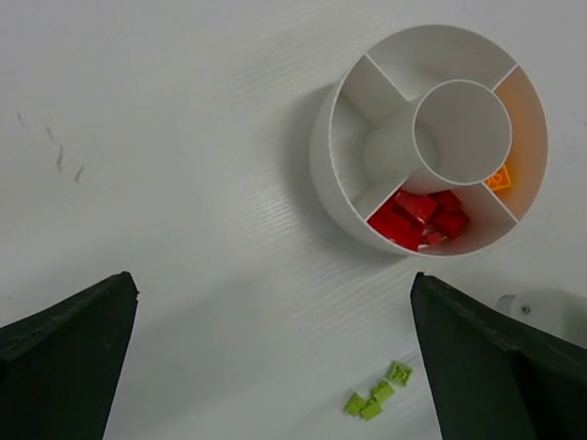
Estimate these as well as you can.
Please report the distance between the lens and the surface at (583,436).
About 6.2cm.

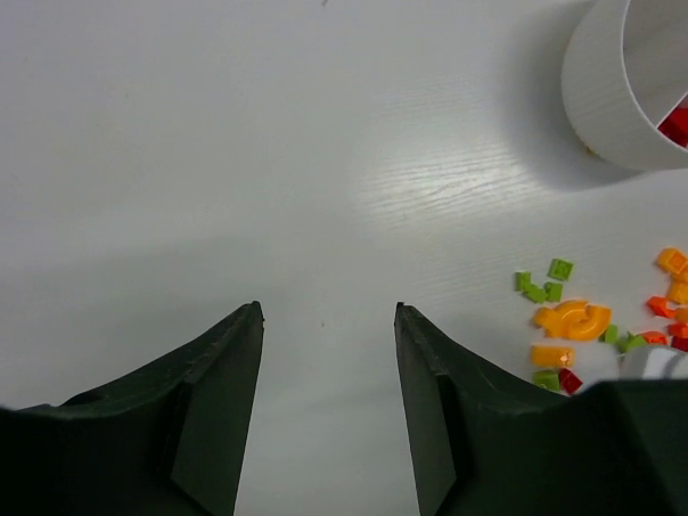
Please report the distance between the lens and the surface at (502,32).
About 36.0cm.

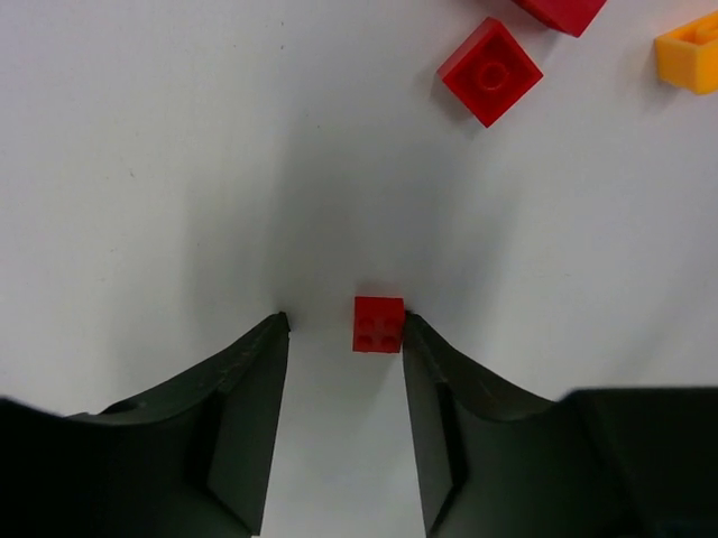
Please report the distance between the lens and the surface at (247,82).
About 10.5cm.

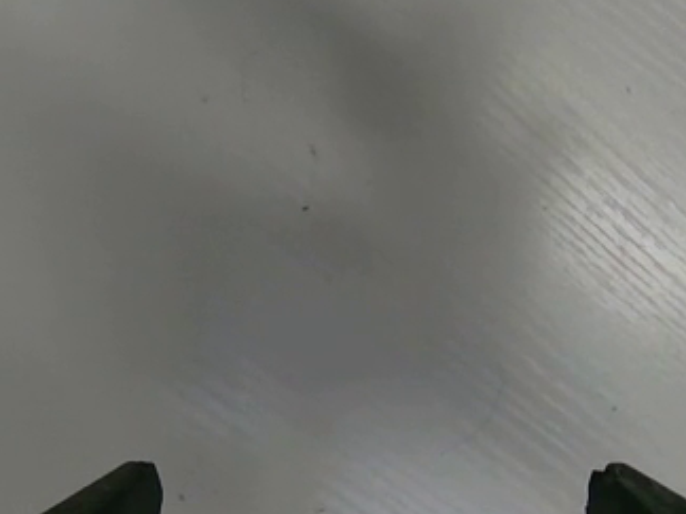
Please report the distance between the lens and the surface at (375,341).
About 22.7cm.

